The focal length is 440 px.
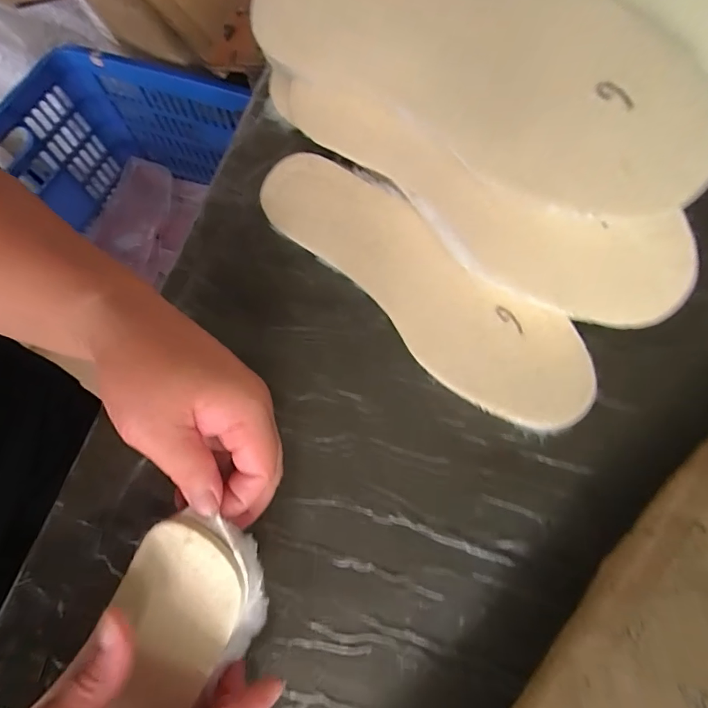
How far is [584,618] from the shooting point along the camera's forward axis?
21.5cm

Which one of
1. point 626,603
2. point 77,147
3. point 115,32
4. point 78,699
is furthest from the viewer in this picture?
point 77,147

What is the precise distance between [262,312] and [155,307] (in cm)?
10.9

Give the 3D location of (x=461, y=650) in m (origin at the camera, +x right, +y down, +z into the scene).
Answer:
(0.061, 0.169, 0.250)

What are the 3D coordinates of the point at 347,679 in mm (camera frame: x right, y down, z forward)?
(-4, 185, 250)

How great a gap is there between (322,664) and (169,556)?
11.2cm

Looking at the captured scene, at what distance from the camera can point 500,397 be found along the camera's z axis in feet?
0.92

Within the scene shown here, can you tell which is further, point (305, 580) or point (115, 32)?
point (115, 32)

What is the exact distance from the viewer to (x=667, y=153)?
0.22m

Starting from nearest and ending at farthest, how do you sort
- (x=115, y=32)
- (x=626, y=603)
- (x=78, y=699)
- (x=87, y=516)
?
1. (x=78, y=699)
2. (x=626, y=603)
3. (x=87, y=516)
4. (x=115, y=32)

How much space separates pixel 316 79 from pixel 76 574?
35.3 centimetres

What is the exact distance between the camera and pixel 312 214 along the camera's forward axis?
335mm

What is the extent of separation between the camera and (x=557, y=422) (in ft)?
0.90

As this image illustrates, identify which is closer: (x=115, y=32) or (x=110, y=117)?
(x=115, y=32)

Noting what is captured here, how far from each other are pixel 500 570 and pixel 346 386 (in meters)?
0.15

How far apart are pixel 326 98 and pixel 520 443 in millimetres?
266

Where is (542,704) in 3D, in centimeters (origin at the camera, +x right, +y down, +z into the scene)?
(8.6, 16.0, 20.0)

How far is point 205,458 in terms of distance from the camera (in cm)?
21.7

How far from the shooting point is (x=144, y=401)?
19.6 cm

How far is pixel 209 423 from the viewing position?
0.705ft

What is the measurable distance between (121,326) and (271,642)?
198 mm

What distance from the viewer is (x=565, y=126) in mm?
229

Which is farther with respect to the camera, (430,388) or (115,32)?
(115,32)
